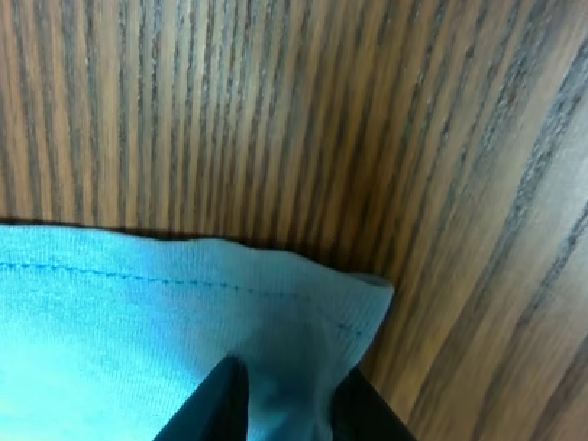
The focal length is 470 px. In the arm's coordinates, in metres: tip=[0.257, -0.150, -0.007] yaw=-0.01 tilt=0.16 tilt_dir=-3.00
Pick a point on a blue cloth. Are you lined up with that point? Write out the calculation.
Blue cloth: pixel (25, 338)
Where the gripper would land: (283, 384)
Error right in the picture ≈ -0.056 m
Error up in the picture ≈ 0.004 m
Picture right, in the arm's axes = (cos(yaw), sin(yaw)) = (cos(-0.01), sin(-0.01)) = (1.000, -0.010)
Picture up, in the arm's axes = (-sin(yaw), cos(yaw)) = (0.010, 1.000)
Move = error right × picture right + error up × picture up = -0.056 × (1.000, -0.010) + 0.004 × (0.010, 1.000) = (-0.056, 0.005) m
Target = tip + move = (0.257, -0.150) + (-0.056, 0.005) = (0.201, -0.145) m
Length of the move = √((-0.056)² + 0.005²) = 0.056 m
Lined up (within 0.02 m)? 0.056 ≥ 0.02, so no
